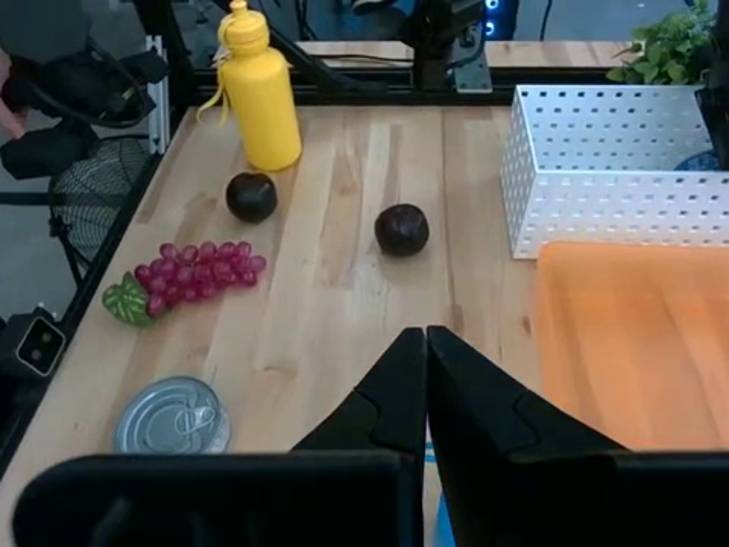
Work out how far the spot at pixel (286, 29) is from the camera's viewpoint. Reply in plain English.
About 67.0 in from the camera.
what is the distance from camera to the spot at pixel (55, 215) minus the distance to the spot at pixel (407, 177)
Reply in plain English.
It's 27.4 in deeper.
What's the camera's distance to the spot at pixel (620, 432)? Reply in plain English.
Looks like 15.9 in.
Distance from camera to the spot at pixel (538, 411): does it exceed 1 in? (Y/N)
Y
